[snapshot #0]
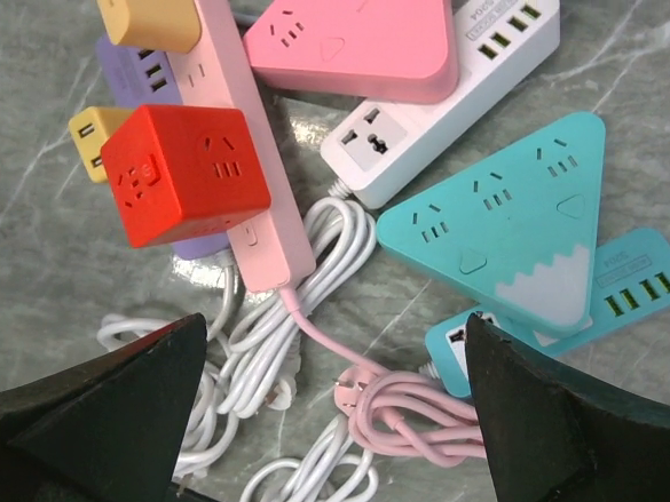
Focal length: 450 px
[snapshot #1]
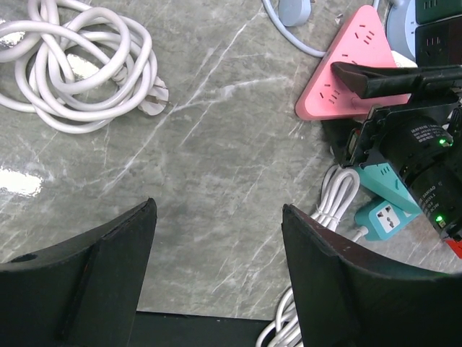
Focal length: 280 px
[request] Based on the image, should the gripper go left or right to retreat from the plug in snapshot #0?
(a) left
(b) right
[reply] (b) right
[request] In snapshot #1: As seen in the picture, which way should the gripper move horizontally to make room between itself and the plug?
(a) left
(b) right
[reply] (a) left
